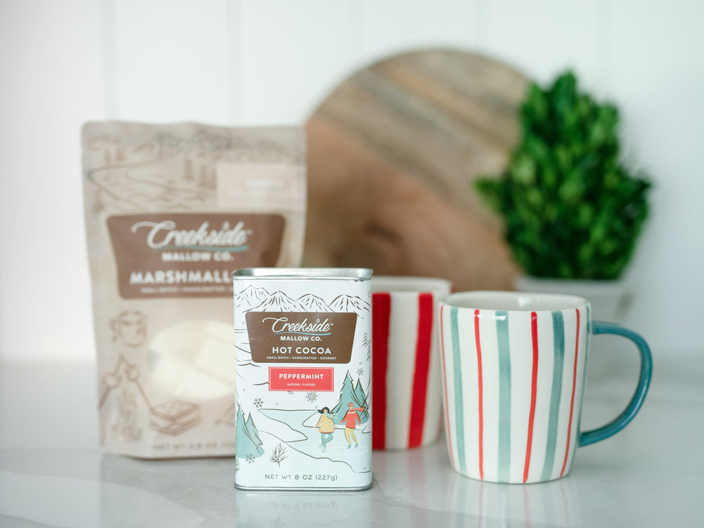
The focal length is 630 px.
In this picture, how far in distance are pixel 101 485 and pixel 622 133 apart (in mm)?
808

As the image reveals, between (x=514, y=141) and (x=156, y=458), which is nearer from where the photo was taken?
(x=156, y=458)

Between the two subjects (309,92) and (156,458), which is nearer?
(156,458)

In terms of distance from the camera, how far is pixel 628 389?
771 mm

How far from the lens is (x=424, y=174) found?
2.92ft

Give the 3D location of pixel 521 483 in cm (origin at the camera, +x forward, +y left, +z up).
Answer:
(51, -14, -18)

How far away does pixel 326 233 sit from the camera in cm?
87

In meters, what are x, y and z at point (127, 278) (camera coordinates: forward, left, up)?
(0.57, 0.20, -0.01)

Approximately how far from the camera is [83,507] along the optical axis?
1.54 ft

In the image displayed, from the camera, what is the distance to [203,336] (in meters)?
0.58

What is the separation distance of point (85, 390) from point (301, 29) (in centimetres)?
57

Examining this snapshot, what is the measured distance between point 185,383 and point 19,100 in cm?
57

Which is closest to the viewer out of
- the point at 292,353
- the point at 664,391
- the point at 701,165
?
the point at 292,353

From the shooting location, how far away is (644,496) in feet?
1.61

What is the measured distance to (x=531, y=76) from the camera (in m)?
0.90

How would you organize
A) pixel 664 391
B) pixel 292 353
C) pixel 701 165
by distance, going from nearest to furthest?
pixel 292 353 < pixel 664 391 < pixel 701 165

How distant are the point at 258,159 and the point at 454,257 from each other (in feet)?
1.31

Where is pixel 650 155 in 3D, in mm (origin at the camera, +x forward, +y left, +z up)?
(914, -434, 157)

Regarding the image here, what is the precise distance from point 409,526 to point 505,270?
532 millimetres

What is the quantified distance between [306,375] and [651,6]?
0.77m

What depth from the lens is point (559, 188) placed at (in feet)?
2.61

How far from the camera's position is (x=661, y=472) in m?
0.54

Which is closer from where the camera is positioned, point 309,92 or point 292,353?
point 292,353
